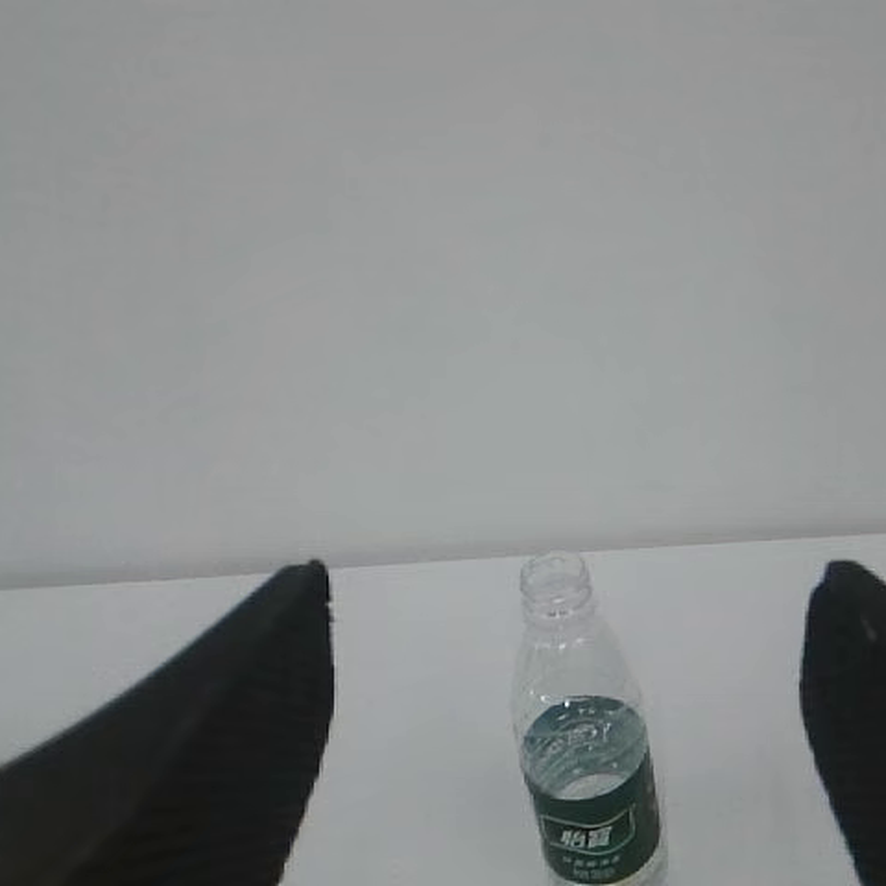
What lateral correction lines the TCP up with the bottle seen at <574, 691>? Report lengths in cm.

Right 1 cm.

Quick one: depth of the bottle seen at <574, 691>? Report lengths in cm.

38 cm.

